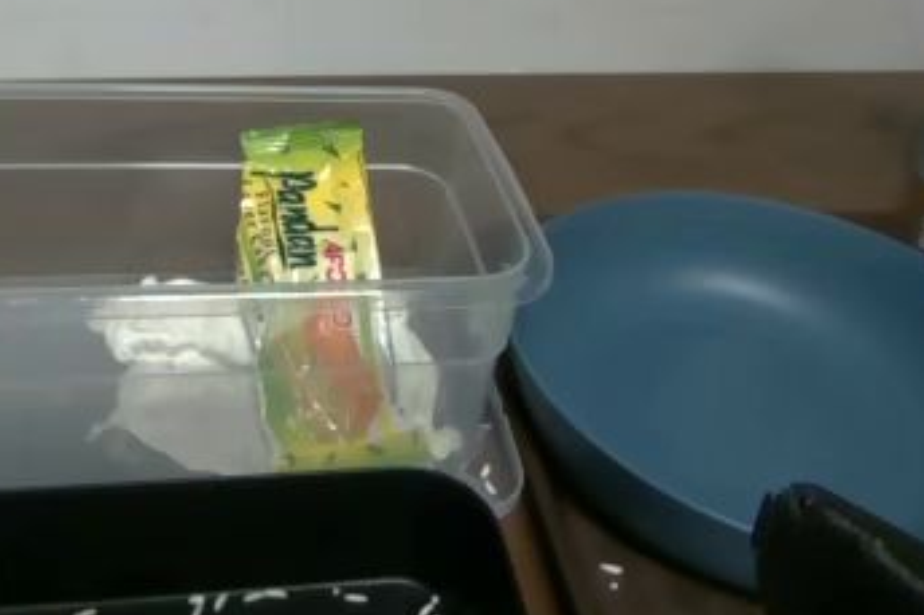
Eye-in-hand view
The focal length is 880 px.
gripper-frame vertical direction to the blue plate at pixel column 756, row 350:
down
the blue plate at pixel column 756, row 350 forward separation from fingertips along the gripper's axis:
24.2 cm
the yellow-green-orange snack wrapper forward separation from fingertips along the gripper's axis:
20.9 cm
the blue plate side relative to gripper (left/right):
right
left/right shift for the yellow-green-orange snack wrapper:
2.0 cm left
